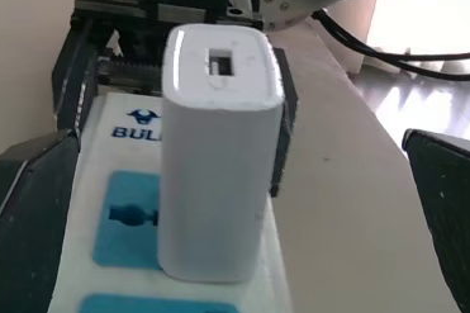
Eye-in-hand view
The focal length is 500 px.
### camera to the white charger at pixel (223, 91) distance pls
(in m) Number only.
0.104

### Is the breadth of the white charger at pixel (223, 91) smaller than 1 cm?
no

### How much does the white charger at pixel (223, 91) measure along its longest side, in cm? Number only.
6.4

